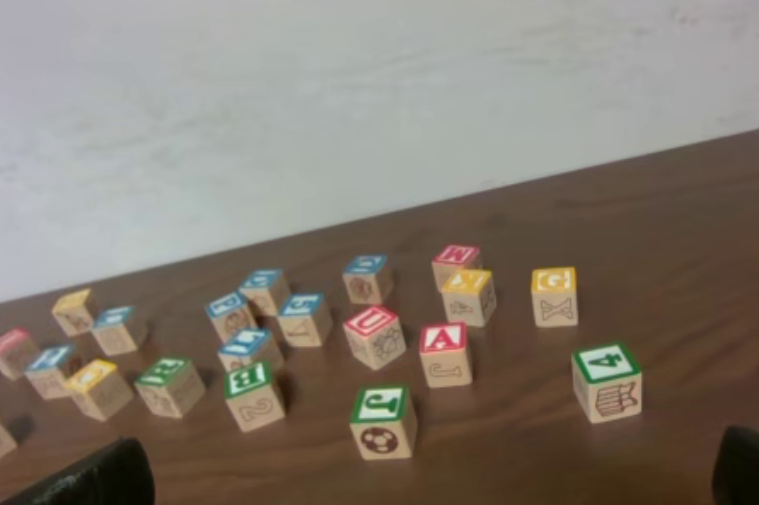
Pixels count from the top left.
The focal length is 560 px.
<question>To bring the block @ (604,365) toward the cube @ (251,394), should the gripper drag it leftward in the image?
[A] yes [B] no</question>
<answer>A</answer>
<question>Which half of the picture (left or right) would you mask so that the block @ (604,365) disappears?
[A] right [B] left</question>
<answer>A</answer>
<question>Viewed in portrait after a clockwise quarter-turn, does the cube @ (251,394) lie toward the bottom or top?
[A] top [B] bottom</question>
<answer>A</answer>
